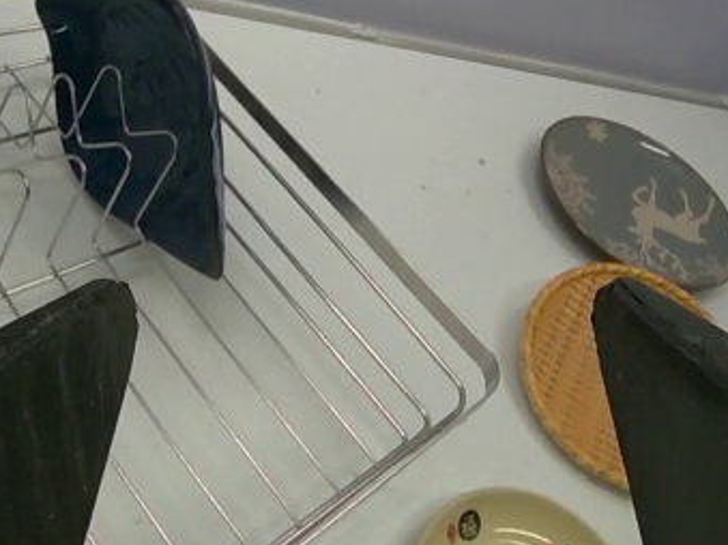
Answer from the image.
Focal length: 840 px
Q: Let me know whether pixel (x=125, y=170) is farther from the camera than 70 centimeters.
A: nope
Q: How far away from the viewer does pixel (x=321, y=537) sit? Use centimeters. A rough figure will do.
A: 47 centimeters.
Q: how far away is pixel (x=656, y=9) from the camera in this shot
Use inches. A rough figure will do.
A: Somewhere near 35 inches.
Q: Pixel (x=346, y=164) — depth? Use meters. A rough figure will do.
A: 0.67 meters, roughly.
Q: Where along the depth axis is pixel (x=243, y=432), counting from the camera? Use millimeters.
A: 487 millimeters or so.
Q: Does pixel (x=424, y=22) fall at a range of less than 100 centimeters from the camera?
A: yep
